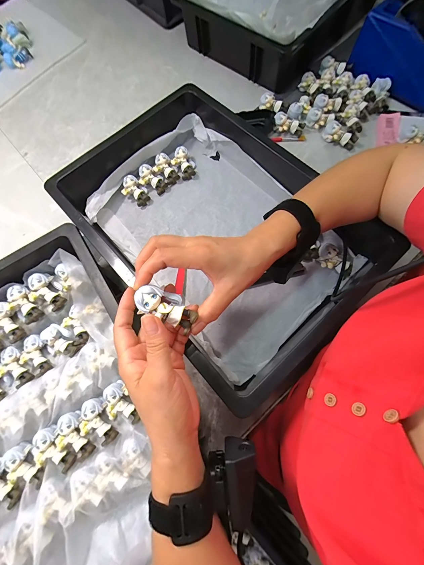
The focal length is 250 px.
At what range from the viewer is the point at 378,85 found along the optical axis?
42.5 cm

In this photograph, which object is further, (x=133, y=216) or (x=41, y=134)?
(x=41, y=134)

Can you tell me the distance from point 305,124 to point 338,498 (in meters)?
0.54

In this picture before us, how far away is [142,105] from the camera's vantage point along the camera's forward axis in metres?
0.54

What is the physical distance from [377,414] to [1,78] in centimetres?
91.7

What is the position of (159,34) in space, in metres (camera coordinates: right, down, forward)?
(-0.120, -0.572, 0.573)

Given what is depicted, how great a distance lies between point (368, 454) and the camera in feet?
0.62

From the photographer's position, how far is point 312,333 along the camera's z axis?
0.943ft

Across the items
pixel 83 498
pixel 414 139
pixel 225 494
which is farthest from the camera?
pixel 414 139

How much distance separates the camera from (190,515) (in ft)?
0.62

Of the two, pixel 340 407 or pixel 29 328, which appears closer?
pixel 340 407

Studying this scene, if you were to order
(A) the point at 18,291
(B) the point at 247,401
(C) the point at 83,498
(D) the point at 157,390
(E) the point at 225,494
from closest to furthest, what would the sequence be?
(D) the point at 157,390, (E) the point at 225,494, (B) the point at 247,401, (C) the point at 83,498, (A) the point at 18,291

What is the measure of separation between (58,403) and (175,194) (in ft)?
1.25

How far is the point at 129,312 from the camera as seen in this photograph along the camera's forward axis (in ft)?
0.80

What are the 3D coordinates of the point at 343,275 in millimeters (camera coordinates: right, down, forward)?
(207, -11, 390)

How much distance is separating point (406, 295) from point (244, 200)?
0.31 m

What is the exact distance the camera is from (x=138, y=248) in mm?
433

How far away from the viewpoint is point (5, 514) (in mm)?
314

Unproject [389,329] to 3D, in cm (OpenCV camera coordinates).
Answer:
(15.7, 4.1, 21.9)

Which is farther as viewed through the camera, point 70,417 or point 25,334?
point 25,334

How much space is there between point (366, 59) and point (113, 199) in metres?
0.49

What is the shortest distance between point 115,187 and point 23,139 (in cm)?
27.2

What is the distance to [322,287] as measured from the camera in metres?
0.39
